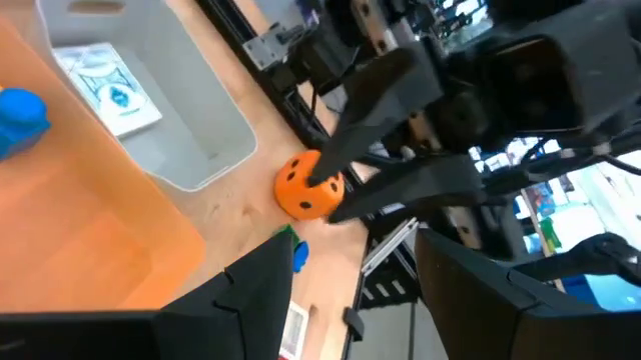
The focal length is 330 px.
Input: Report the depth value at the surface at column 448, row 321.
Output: Looks like 8.3 centimeters.
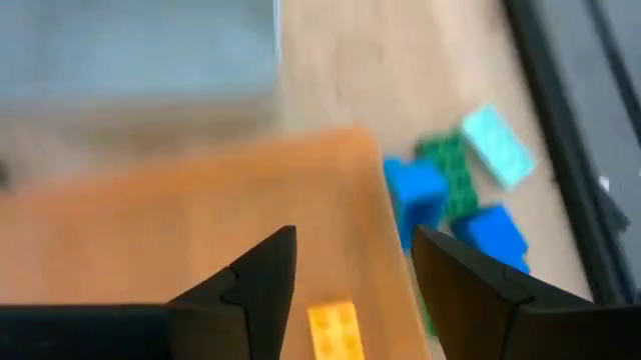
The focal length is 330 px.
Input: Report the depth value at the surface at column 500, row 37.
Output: Looks like 29.1 centimeters.
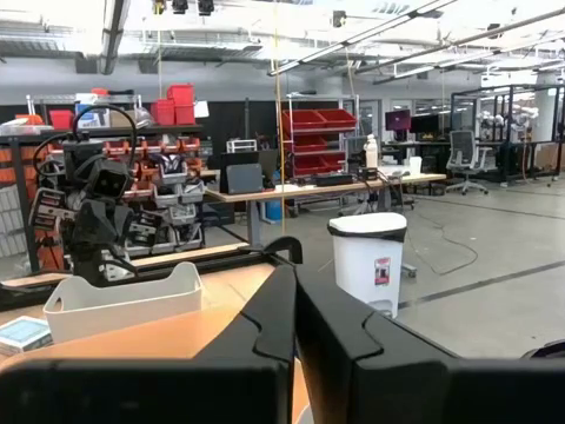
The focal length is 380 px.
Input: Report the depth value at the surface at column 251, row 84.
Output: Looks like 534.4 centimeters.
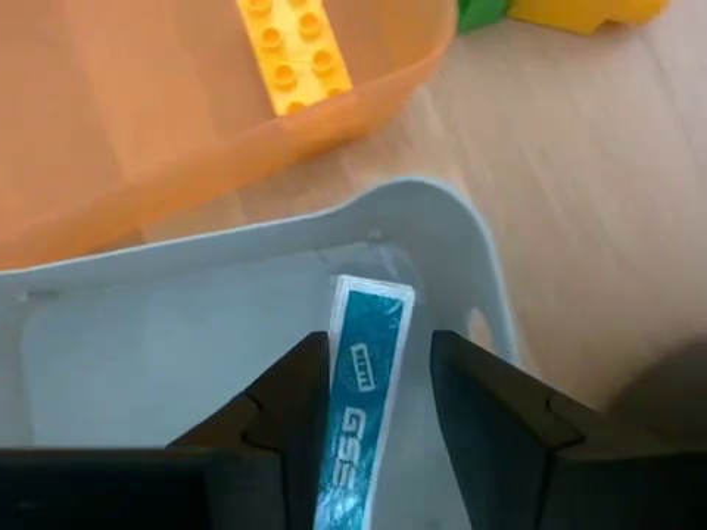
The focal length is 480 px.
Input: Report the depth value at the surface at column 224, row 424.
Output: Looks like 6.2 centimeters.
